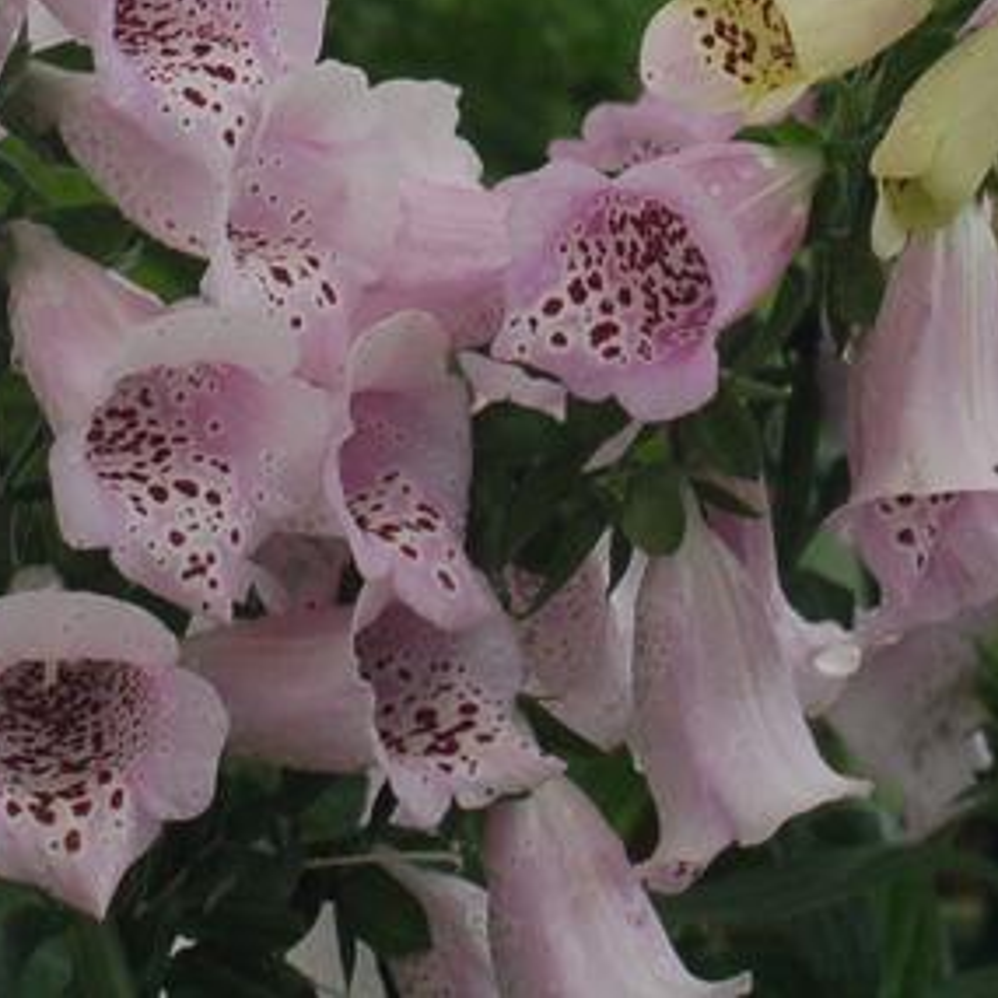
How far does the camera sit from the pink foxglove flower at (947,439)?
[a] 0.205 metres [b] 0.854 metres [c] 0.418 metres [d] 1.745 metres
[b] 0.854 metres
